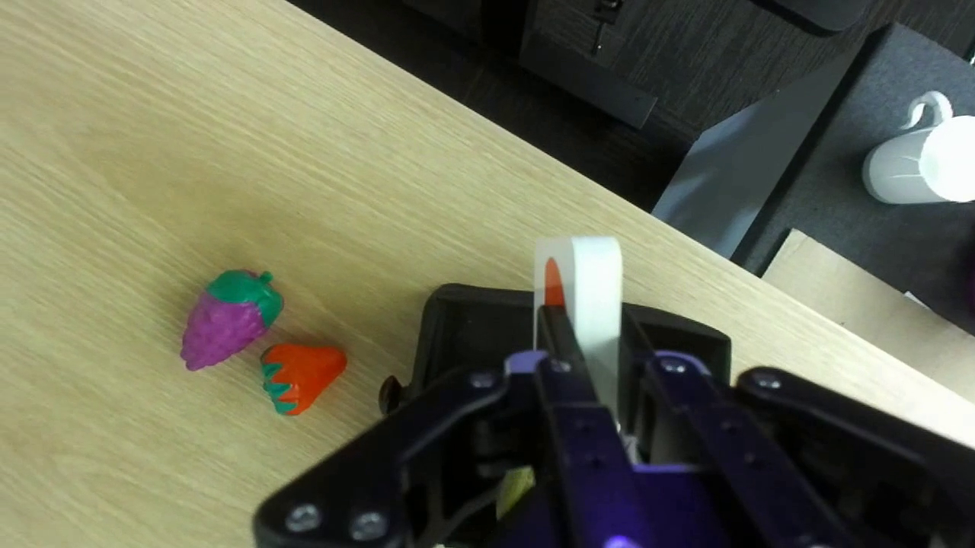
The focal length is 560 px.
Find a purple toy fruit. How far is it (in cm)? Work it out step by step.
Pixel: (227, 320)
Edge pixels: (181, 352), (270, 281)
Apparent size = √((270 − 181)² + (352 − 281)²) = 114 px
Real size ≈ 6.9 cm
Depth = focal length × real size / apparent size = 560 × 6.9 / 114 = 33.9 cm
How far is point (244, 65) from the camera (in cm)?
35.9
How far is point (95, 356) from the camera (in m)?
0.372
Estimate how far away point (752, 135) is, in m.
0.802
